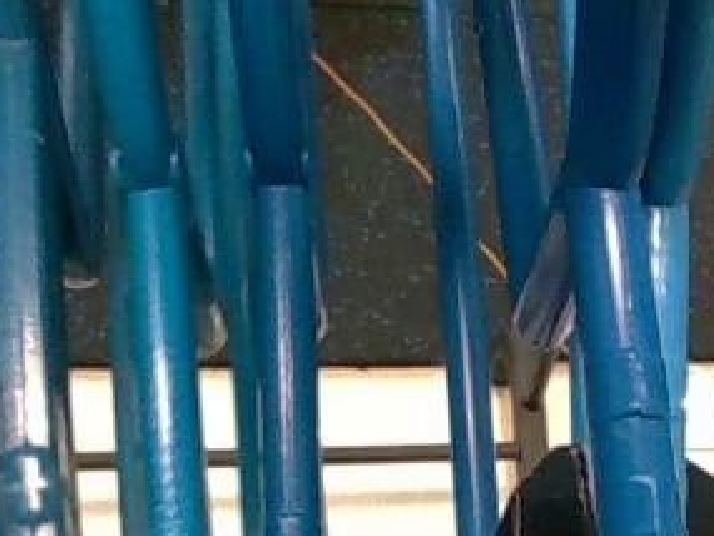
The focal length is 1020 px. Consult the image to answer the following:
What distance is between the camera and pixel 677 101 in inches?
3.19

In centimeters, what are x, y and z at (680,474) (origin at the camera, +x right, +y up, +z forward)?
(2.5, -1.6, 7.4)

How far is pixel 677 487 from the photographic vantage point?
0.073m

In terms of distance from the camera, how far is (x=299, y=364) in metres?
0.110

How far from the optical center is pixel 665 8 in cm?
7.5

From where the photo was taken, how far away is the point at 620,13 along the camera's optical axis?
0.075 meters

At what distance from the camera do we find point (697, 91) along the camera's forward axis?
0.265 ft

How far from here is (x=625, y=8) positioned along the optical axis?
7.5cm

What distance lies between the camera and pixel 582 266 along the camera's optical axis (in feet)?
0.280

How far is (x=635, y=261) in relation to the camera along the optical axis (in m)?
0.083

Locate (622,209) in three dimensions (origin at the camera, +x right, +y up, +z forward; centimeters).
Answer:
(2.3, 0.5, 8.6)
